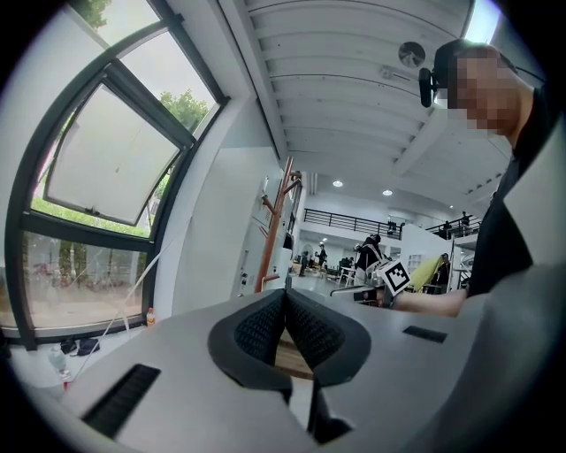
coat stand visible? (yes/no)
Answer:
yes
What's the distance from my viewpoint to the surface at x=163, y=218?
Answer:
79.2 centimeters
